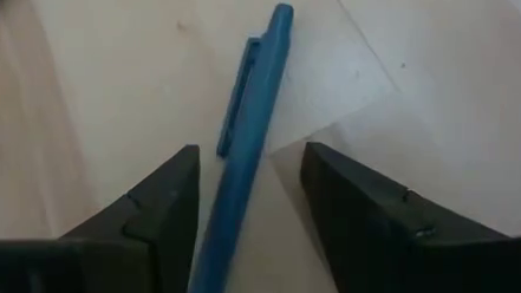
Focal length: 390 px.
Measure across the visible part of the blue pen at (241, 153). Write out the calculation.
Actual size: about 1.3 cm
Edges: (218, 147), (259, 158)
Size in the image = sqrt((259 - 218)^2 + (158 - 147)^2) = 42 px
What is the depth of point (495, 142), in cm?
10.2
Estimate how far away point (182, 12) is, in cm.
12.4
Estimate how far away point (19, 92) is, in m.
0.124
